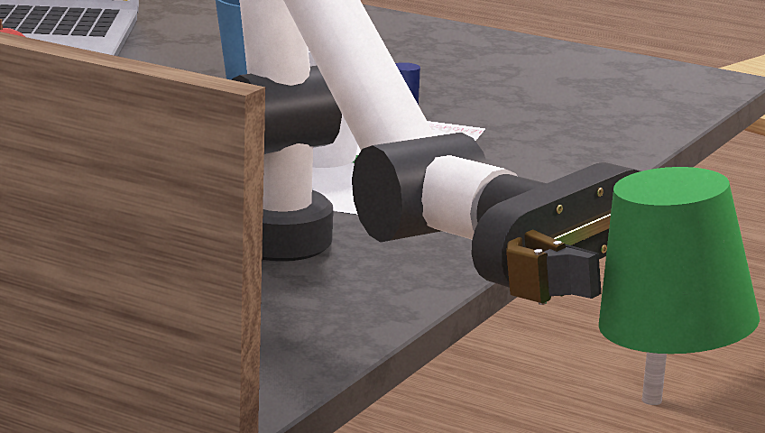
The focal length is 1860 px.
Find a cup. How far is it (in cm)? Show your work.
Pixel: (676, 264)
Opposite edges: (678, 167), (678, 353)
Size in pixels = 353 − 167 = 186 px
Physical size ≈ 10.7 cm
Distance from the camera = focal length × physical size / size in pixels = 1860 × 10.7 / 186 = 107.0 cm
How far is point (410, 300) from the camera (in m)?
1.337
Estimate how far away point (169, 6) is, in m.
2.104
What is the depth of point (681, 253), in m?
0.988
